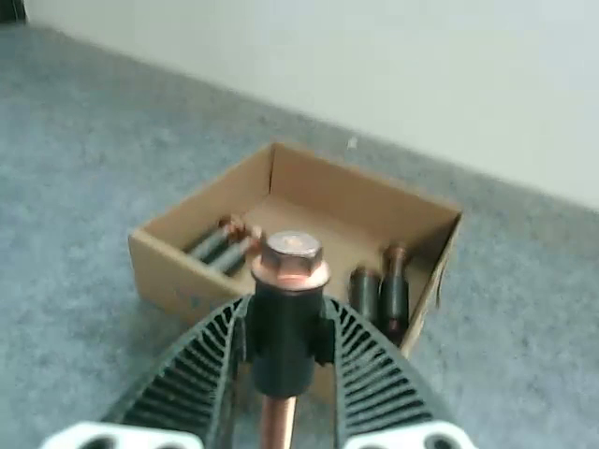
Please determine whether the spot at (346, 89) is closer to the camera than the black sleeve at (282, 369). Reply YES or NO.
NO

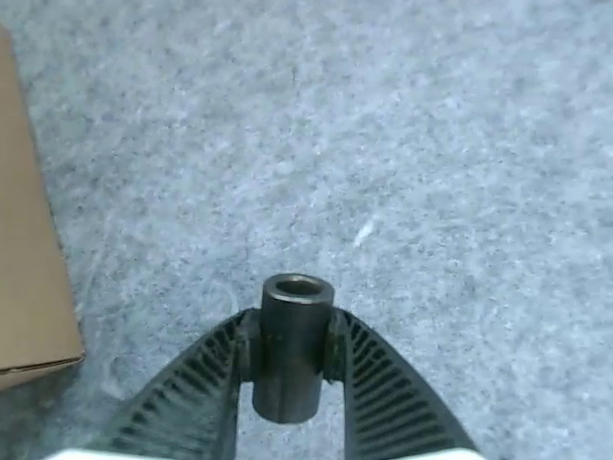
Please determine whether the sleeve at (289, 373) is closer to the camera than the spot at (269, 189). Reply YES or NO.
YES

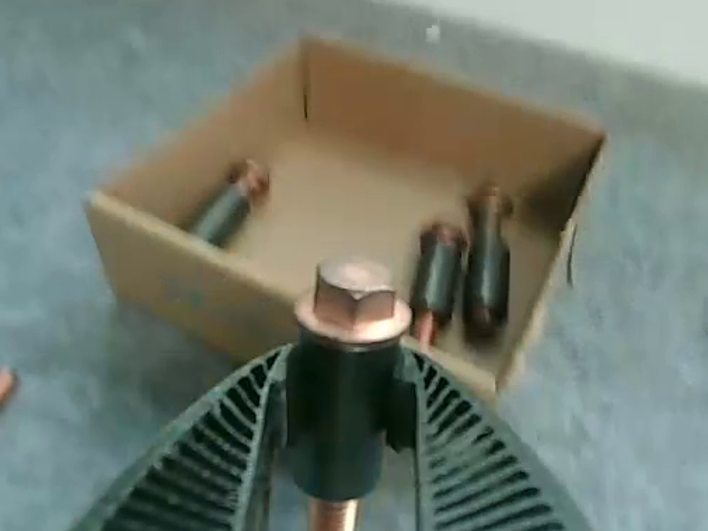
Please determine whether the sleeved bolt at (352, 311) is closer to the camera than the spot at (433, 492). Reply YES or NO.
NO

